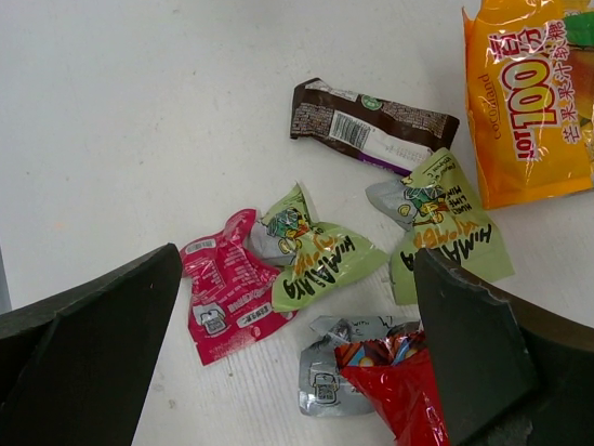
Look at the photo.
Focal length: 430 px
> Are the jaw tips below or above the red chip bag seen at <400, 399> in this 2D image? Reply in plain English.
The jaw tips appear above the red chip bag seen at <400, 399> in the 2D image.
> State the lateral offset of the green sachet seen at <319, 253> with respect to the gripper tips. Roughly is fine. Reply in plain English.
Measured left/right from the fingertips, the green sachet seen at <319, 253> sits 1 cm to the right.
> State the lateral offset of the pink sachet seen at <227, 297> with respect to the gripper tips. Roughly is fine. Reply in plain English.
Measured left/right from the fingertips, the pink sachet seen at <227, 297> sits 6 cm to the left.
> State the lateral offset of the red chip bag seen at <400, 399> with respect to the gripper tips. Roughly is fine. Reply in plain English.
Measured left/right from the fingertips, the red chip bag sits 5 cm to the right.
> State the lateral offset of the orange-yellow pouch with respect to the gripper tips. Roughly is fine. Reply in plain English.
Measured left/right from the fingertips, the orange-yellow pouch sits 14 cm to the right.
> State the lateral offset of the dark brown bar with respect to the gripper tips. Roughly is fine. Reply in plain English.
Measured left/right from the fingertips, the dark brown bar sits 5 cm to the right.
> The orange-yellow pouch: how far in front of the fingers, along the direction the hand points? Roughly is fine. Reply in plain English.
Projected onto the approach axis, the distance from the fingertips to the orange-yellow pouch comes to 12 cm.
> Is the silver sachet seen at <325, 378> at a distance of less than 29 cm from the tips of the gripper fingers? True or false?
true
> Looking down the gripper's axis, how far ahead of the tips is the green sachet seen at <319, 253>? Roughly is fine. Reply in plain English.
The green sachet seen at <319, 253> lies ahead of the gripper tips, along the gripper axis, by 9 cm.
